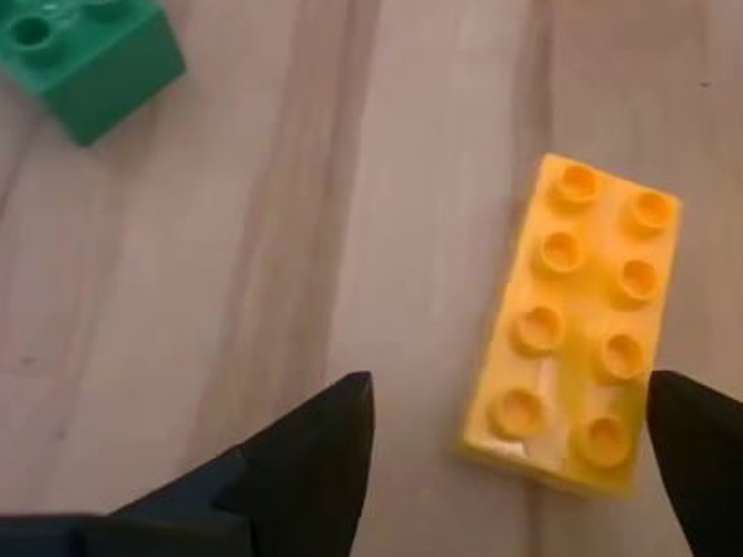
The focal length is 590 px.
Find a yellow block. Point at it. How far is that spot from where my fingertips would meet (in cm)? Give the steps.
Where the fingertips would meet: pixel (508, 394), depth ≈ 10.9 cm
Yellow block: pixel (575, 324), depth ≈ 10.7 cm
Ahead = object depth - fingertip depth = 10.7 - 10.9 = -0.2 cm
Right of the fingertips ≈ 1.2 cm
Down from the fingertips ≈ -1.3 cm
Straight-line distance = √(ahead² + right² + down²) = √((-0.2)² + 1.2² + (-1.3)²) = 1.8 cm
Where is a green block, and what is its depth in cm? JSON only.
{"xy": [57, 35], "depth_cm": 11.1}
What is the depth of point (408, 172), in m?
0.135
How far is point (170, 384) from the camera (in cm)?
11.2
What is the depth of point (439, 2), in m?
0.154
